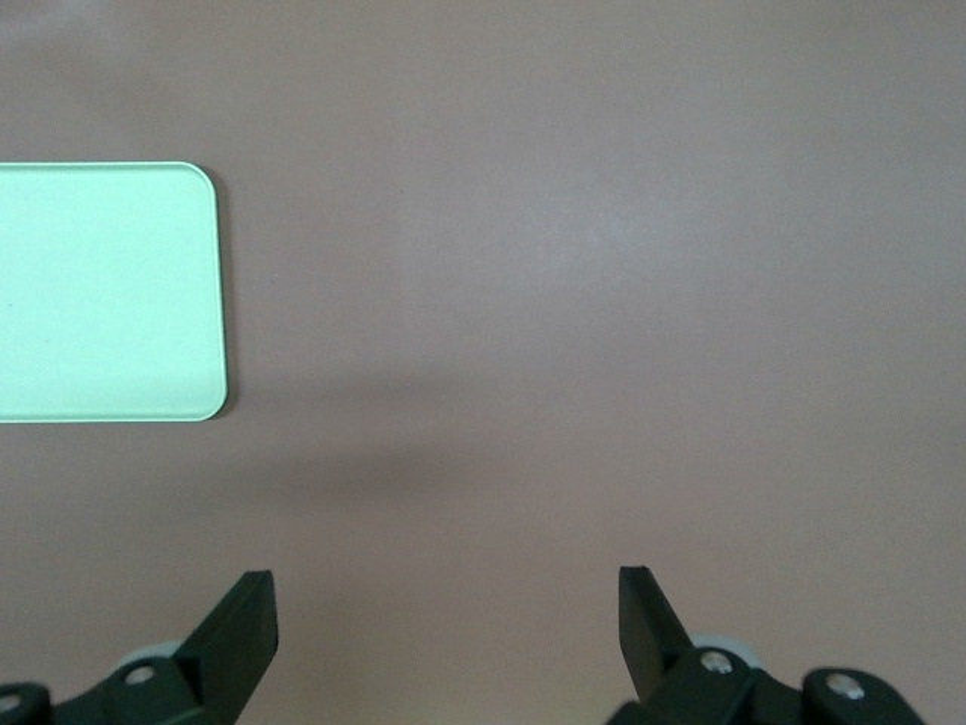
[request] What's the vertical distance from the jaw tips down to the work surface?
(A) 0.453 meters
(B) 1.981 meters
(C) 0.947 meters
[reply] (A)
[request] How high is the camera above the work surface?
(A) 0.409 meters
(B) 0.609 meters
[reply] (B)
